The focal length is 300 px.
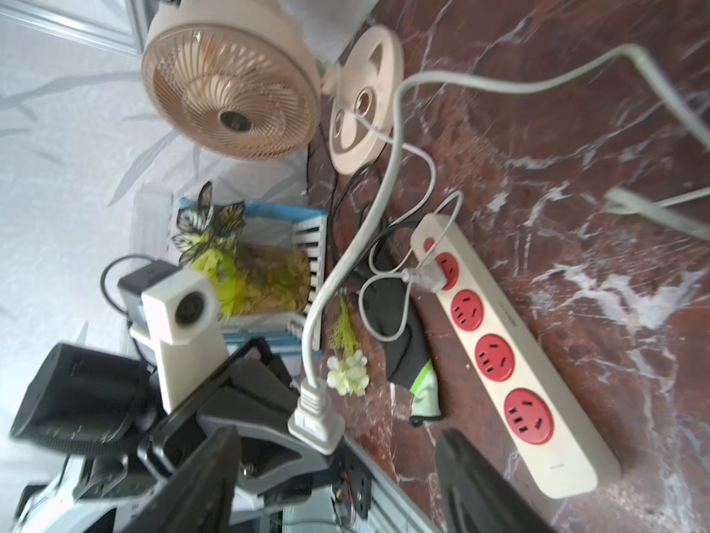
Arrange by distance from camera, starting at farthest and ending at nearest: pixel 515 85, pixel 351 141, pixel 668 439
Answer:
1. pixel 351 141
2. pixel 515 85
3. pixel 668 439

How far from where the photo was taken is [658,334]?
0.661 feet

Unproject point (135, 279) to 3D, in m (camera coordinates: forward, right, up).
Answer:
(0.160, -0.124, -0.007)

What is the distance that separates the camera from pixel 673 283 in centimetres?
19.6

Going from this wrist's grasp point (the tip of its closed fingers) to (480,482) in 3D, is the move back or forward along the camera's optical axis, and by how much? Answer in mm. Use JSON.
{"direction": "back", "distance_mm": 23}

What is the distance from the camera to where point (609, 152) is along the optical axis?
0.747 ft

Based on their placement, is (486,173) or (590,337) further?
(486,173)

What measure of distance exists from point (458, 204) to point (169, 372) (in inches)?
12.04

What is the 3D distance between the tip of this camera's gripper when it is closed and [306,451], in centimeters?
7.5

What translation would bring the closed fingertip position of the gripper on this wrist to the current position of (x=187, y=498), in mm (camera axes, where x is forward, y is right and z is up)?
(-31, -31, 3)

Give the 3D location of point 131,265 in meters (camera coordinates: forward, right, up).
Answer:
(0.641, -0.507, 0.003)

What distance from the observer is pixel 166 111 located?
40.6cm

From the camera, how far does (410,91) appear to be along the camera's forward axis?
1.407ft

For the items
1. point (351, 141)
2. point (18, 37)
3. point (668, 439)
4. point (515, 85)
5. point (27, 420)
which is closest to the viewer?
point (27, 420)

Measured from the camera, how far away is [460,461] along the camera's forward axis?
8.0cm

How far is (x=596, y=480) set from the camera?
19.9 cm

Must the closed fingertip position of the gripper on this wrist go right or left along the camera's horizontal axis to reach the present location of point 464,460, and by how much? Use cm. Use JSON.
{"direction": "right", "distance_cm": 3.4}

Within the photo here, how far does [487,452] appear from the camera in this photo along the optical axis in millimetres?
297

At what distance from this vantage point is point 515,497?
2.66 inches

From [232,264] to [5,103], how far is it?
1.748ft

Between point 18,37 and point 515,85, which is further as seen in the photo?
point 18,37

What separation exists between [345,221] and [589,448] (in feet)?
1.501

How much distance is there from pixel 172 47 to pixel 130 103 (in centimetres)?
45.8

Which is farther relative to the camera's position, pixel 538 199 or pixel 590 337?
pixel 538 199

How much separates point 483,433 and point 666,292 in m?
0.183

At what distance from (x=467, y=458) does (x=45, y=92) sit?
2.998 ft

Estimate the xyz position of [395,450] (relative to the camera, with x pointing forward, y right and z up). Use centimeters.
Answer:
(41.6, 5.4, -23.5)
